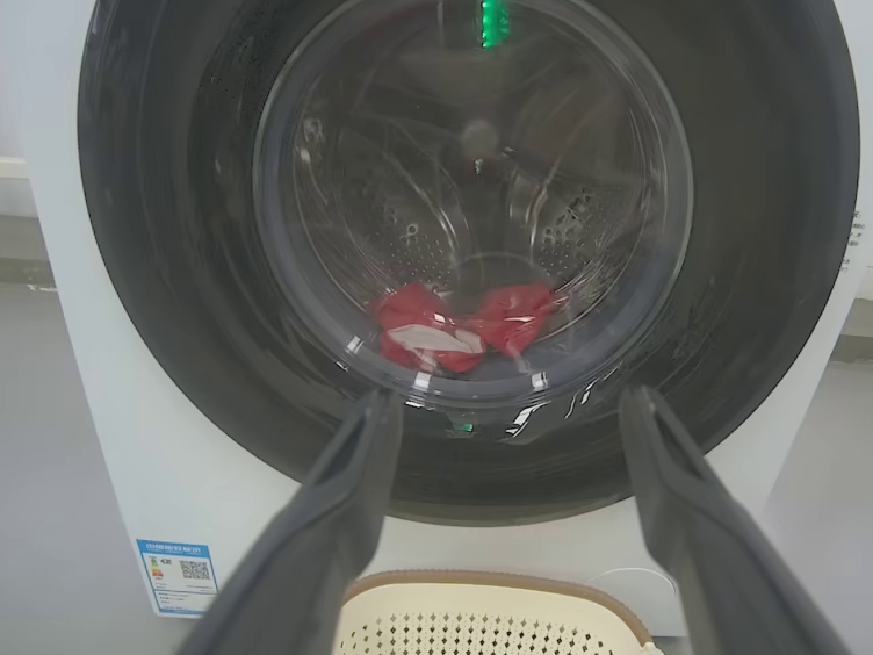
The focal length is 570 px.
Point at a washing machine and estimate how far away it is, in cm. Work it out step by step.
Position in the image: (470, 155)
Edges: (53, 270), (863, 270)
Span in the image = 863 − 53 = 810 px
Physical span ≈ 58.8 cm
Depth = focal length × physical span / span in the image = 570 × 58.8 / 810 = 41.4 cm
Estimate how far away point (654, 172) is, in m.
0.40
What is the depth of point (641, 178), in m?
0.41
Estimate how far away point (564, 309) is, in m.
0.48
